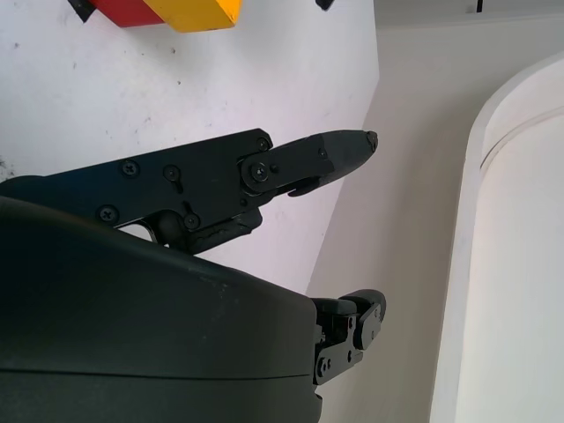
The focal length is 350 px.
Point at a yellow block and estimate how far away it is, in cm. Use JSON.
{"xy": [185, 15], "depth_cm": 20.4}
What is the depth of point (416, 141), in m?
1.15
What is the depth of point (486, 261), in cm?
82.7
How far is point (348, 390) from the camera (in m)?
0.82
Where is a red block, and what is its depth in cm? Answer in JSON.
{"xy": [132, 15], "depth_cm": 22.7}
